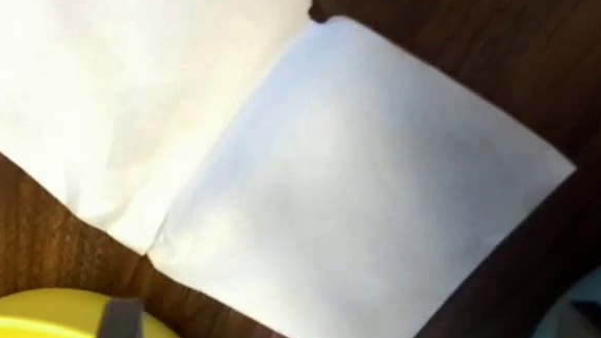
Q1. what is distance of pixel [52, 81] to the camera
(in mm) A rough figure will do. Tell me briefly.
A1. Pixel [52, 81] sits about 269 mm away.

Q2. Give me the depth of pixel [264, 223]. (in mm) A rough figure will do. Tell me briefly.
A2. Pixel [264, 223] sits about 291 mm away.

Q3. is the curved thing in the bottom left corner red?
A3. no, it's yellow

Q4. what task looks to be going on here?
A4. Looks like folding or unfolding a white tissue or thin cloth on a table.

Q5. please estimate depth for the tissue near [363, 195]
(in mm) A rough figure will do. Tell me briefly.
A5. The tissue near [363, 195] sits about 285 mm away.

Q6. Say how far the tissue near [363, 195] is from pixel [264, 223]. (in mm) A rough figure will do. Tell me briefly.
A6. Close to 38 mm.

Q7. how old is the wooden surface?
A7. can't tell from a photo

